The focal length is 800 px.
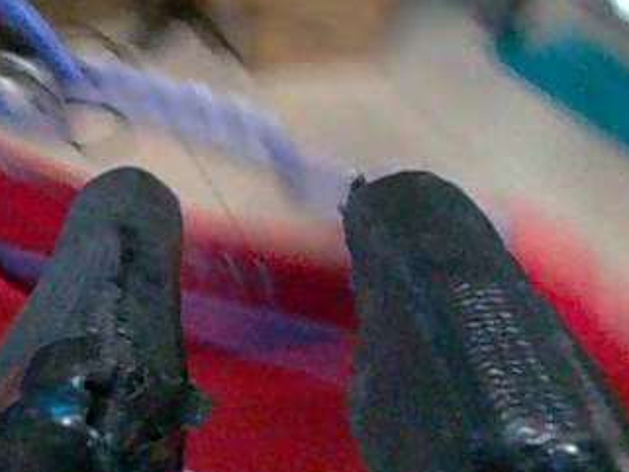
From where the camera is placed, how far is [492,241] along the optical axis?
0.265 ft

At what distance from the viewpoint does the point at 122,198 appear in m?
0.084

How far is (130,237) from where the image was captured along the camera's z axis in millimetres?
77

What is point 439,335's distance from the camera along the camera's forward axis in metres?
0.070

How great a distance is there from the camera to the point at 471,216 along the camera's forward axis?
0.086 m

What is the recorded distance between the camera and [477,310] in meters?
0.071

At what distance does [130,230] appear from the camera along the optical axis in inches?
3.08

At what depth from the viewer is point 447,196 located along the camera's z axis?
89mm

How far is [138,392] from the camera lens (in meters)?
0.066

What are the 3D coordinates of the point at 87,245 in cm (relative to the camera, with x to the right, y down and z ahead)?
(-2.2, 0.1, 7.6)

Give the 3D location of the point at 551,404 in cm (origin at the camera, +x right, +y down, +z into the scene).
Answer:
(1.7, 1.2, 6.3)
